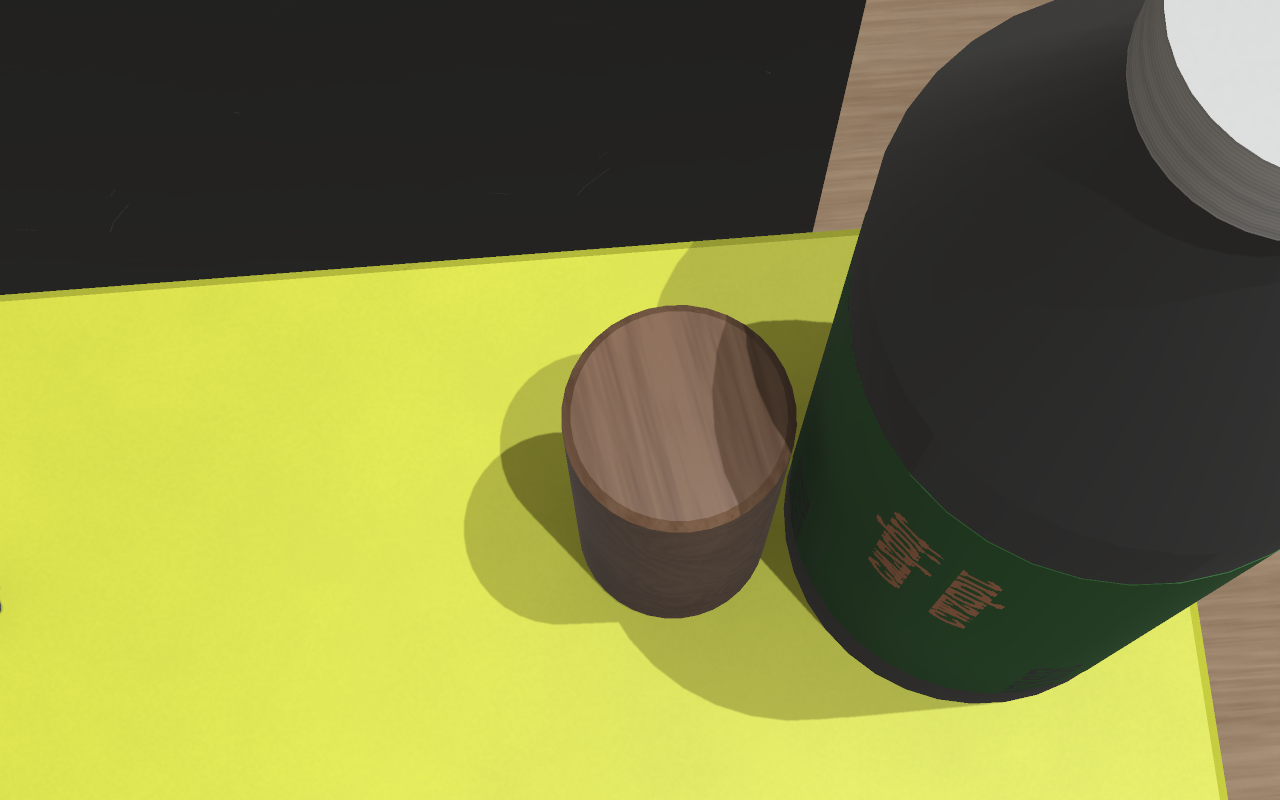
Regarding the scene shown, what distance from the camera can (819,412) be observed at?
0.895ft

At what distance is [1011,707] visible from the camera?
1.098 ft

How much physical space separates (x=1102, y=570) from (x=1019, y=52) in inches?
2.30

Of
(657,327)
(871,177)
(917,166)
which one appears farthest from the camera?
(871,177)

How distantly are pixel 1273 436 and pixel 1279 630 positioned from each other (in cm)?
107.8

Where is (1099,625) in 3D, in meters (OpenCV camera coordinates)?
(0.059, 0.029, 0.253)

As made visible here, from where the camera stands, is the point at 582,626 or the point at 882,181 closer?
the point at 882,181

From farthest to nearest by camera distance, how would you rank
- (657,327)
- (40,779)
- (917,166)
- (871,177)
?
(871,177)
(40,779)
(657,327)
(917,166)

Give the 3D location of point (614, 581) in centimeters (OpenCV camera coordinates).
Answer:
(-0.4, 3.0, 32.1)

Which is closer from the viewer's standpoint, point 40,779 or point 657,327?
point 657,327

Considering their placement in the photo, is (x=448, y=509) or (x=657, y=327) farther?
(x=448, y=509)

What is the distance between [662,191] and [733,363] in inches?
25.26

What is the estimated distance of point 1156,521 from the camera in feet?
0.664

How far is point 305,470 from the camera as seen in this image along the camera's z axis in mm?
346

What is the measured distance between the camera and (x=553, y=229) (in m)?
0.944

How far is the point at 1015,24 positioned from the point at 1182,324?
49 millimetres

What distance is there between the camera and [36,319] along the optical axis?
35.4cm

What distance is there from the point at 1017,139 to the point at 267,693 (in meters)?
0.191

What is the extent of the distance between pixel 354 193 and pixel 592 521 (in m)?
0.614

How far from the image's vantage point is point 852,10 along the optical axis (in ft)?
2.441

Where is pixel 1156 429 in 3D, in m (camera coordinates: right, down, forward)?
(0.051, 0.003, 0.193)

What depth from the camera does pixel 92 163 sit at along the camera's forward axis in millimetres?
824

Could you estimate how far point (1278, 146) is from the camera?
0.155 meters
